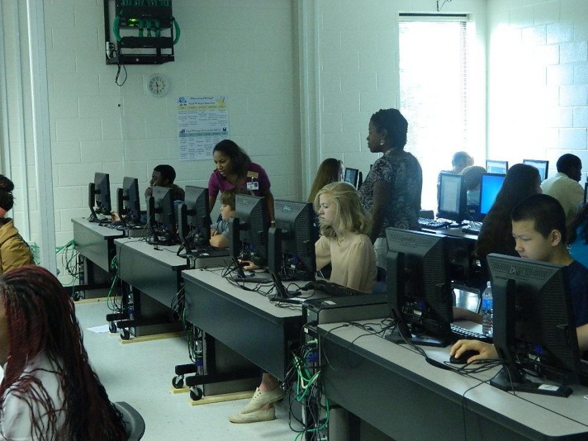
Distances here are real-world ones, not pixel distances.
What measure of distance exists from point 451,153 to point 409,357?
6.23 metres

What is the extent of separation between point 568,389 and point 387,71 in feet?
20.5

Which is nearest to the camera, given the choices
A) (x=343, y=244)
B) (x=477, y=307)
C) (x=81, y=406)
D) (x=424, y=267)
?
(x=81, y=406)

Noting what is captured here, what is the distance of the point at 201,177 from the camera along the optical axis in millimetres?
7574

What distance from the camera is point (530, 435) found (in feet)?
6.12

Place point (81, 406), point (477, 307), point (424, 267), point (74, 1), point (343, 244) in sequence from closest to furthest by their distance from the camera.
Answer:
point (81, 406) → point (424, 267) → point (343, 244) → point (477, 307) → point (74, 1)

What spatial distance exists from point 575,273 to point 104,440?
1.57m

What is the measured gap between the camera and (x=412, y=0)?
8.06 m

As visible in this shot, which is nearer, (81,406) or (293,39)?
(81,406)

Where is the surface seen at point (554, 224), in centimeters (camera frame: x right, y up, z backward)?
(86, -1, -254)

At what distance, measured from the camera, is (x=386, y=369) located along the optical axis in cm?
255

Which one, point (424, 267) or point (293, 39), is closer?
point (424, 267)

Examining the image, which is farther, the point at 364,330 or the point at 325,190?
the point at 325,190

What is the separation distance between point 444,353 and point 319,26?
574 cm

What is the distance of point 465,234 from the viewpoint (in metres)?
5.93

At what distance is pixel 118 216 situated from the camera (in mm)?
6887

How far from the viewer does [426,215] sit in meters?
7.21

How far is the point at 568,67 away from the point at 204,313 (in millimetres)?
4703

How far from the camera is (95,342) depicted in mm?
5512

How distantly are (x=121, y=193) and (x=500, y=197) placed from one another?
131 inches

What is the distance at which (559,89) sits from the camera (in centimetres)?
731

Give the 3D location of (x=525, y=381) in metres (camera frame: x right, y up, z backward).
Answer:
(0.65, -0.45, -2.18)

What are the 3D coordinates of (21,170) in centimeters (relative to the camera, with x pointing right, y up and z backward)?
(-242, 44, -686)
